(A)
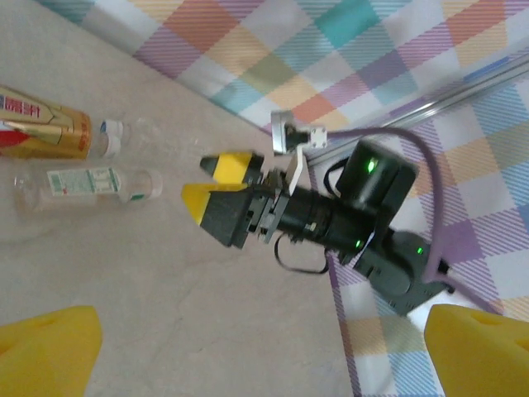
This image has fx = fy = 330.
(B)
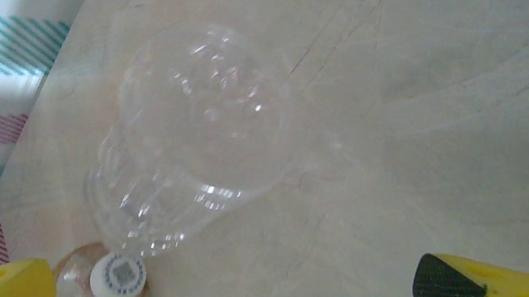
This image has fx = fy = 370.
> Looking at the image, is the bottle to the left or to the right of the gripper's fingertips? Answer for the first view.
Left.
